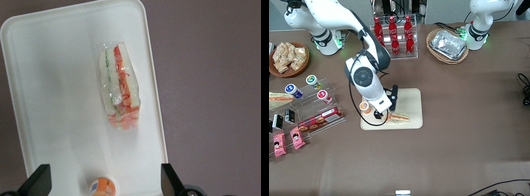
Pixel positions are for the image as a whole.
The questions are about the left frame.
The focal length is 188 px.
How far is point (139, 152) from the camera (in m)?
0.352
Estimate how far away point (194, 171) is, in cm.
35.3
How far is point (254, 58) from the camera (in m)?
0.335
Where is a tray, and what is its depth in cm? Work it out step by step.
Location: (54, 81)
Edges: (69, 6), (98, 177)
Apparent size = √((98 - 69)² + (177 - 6)²) = 173 px
Physical size ≈ 32.2 cm
Distance = focal length · physical size / apparent size = 188 · 32.2 / 173 = 35.0 cm
